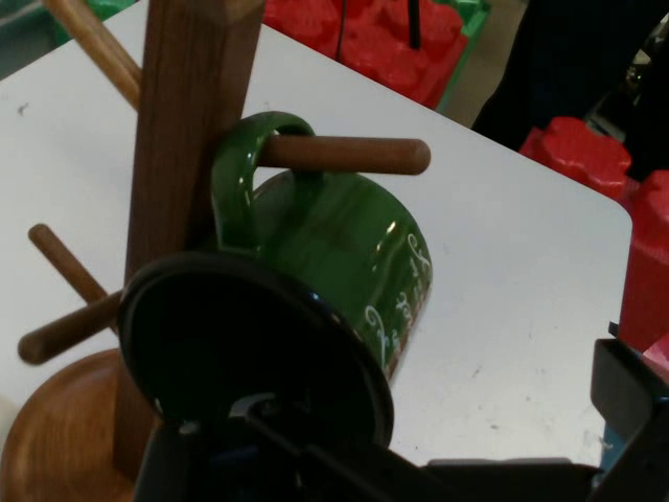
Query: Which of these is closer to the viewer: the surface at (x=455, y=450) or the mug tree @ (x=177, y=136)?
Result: mug tree @ (x=177, y=136)
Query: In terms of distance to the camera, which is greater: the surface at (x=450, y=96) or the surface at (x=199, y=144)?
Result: surface at (x=450, y=96)
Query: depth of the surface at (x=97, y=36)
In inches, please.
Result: 6.9
